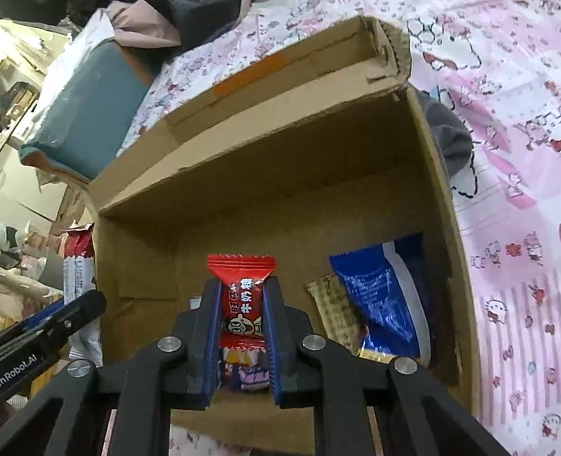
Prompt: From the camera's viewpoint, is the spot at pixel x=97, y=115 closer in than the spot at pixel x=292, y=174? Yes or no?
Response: No.

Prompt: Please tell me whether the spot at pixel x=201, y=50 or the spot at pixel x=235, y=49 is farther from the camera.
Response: spot at pixel x=201, y=50

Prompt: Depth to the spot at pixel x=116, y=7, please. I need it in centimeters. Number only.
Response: 65.3

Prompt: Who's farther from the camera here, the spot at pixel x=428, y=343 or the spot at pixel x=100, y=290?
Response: spot at pixel x=100, y=290

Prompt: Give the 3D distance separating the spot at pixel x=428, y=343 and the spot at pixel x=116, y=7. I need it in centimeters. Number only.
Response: 109.8

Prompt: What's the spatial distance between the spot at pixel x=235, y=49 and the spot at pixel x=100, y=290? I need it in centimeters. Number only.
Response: 58.8

